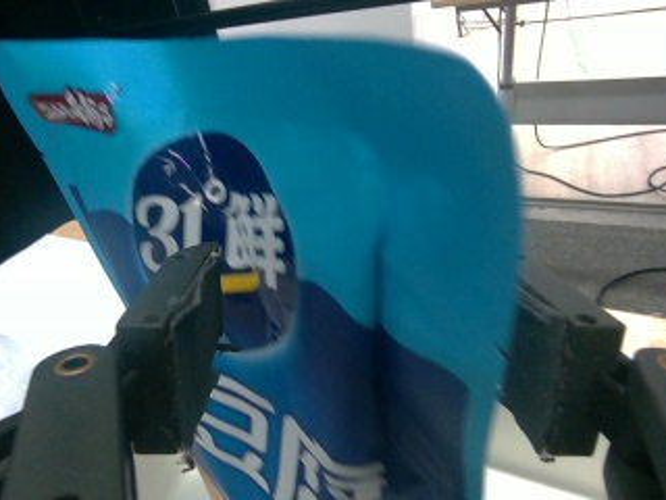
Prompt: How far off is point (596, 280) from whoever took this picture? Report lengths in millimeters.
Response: 1291 mm

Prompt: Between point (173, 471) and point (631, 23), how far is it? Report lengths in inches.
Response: 67.3 in

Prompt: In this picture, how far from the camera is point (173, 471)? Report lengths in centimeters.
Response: 28.6 cm

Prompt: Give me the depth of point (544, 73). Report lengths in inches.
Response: 61.6 in

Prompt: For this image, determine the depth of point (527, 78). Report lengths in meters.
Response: 1.560 m

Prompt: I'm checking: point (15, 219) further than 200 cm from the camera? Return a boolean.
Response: False

